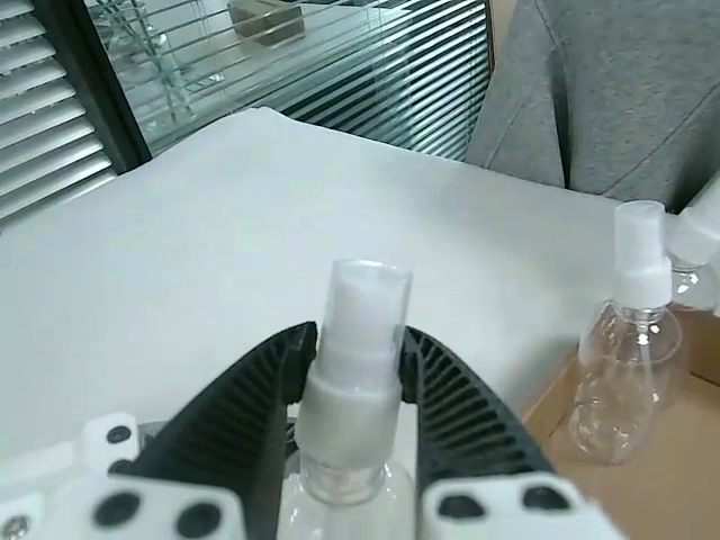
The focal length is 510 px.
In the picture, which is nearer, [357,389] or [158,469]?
[158,469]

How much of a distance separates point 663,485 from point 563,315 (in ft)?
0.408

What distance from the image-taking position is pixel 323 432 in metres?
0.130

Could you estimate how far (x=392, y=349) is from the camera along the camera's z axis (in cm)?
12.8

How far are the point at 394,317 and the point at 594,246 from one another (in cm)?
33.8

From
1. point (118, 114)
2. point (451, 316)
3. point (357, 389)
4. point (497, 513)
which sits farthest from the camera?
point (118, 114)

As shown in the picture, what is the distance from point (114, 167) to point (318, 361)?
601mm

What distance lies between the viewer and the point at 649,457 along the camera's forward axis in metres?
0.279

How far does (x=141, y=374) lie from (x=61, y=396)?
55 millimetres

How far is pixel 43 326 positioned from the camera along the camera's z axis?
404 millimetres

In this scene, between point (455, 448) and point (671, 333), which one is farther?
point (671, 333)

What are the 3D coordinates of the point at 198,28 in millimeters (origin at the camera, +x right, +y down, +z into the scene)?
(-230, -325, 685)

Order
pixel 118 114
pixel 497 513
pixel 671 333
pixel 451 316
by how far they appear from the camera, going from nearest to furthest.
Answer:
pixel 497 513, pixel 671 333, pixel 451 316, pixel 118 114

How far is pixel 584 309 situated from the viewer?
36.4 centimetres

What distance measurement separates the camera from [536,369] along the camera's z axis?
32.7 cm

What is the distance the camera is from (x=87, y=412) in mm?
338

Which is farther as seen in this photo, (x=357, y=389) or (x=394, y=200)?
(x=394, y=200)

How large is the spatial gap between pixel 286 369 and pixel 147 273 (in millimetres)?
363

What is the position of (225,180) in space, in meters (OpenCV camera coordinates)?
(-0.154, -0.096, 0.543)

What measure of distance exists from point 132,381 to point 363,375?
284 millimetres

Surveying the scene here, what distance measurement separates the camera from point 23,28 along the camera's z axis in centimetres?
52.1

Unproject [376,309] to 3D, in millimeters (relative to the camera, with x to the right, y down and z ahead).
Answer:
(2, 10, 122)

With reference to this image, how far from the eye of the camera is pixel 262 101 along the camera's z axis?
0.814 m
